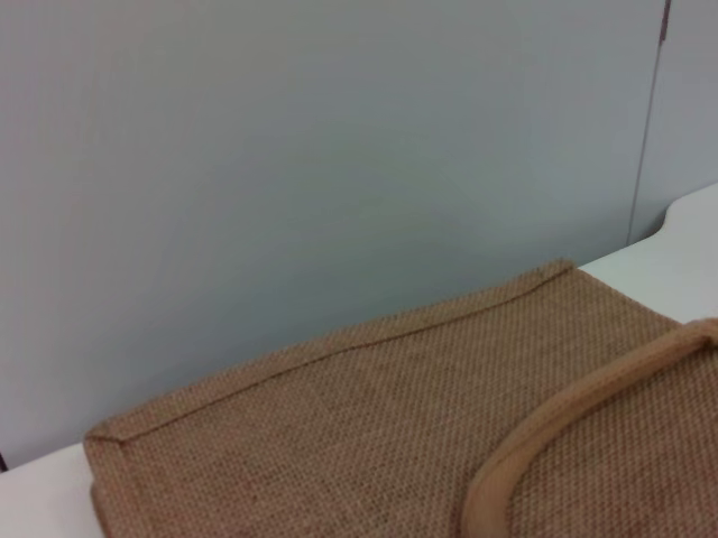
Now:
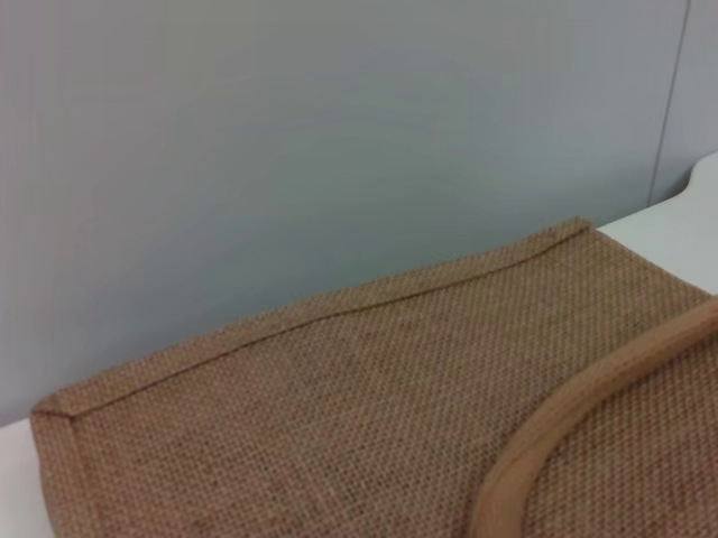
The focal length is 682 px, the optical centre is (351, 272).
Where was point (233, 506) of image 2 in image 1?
[272, 517]
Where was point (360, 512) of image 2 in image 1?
[384, 521]
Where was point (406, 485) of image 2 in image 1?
[423, 497]
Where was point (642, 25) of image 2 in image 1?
[614, 87]
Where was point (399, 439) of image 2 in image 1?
[415, 457]
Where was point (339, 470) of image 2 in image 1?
[363, 484]
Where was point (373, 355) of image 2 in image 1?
[386, 384]
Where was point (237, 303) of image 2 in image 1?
[260, 339]
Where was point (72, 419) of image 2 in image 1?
[121, 444]
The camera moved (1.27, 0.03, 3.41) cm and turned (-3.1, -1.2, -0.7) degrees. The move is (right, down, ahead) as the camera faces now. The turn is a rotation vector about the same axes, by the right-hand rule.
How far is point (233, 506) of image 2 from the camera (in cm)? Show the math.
Same point in image 1: (272, 517)
Lens distortion: small
Without the rotation = (272, 517) rotated by (3.1, 1.2, 0.7) degrees = (285, 475)
Parallax in x = 285 − 233 = 52 px
Pixels from centre = 285 − 351 = -66 px
Depth = (focal length × move right − pixels from centre × move ahead) ÷ parallax = (682 × 1.27 − (-66) × 3.41) ÷ 52 = (866.14 − (-225.06)) ÷ 52 = 1091.2 ÷ 52 = 21.0 cm
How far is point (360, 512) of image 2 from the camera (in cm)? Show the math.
Same point in image 1: (384, 521)
Lens distortion: small
Without the rotation = (384, 521) rotated by (3.1, 1.2, 0.7) degrees = (395, 481)
Parallax in x = 395 − 360 = 35 px
Pixels from centre = 395 − 351 = 44 px
Depth = (focal length × move right − pixels from centre × move ahead) ÷ parallax = (682 × 1.27 − 44 × 3.41) ÷ 35 = (866.14 − 150.04) ÷ 35 = 716.1 ÷ 35 = 20.5 cm
